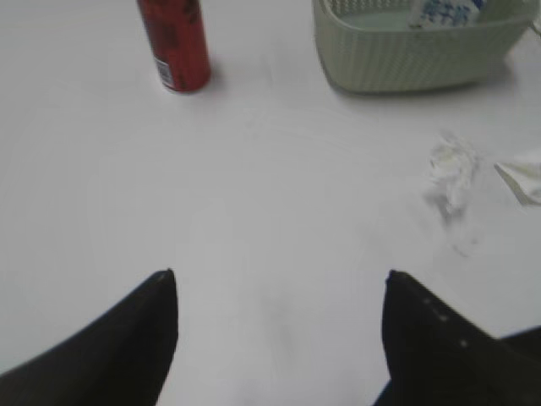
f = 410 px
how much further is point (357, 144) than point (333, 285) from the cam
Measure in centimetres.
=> 7.4 centimeters.
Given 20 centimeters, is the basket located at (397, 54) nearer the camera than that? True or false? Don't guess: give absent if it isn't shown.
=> False.
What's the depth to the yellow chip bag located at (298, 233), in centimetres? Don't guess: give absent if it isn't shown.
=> absent
